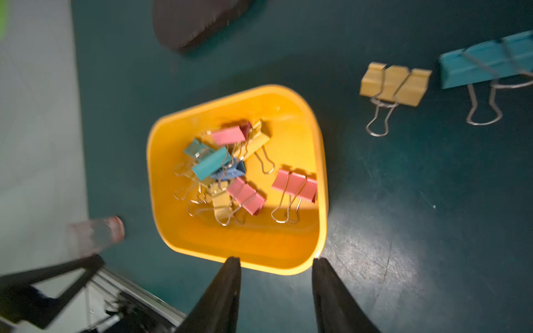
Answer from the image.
Question: gripper axis vs the blue clip at (x=236, y=171): inside 3 centimetres? Write 1 for yes and 0 for no.
Answer: 0

Question: I need to know whether the pink clip at (x=308, y=193) is less than 20 centimetres from the hand's fingertips. Write 1 for yes and 0 for no.
Answer: 1

Question: What's the forward offset of the blue clip at (x=236, y=171) from the fingertips along the tool axis, in cm?
Answer: That'd be 17 centimetres.

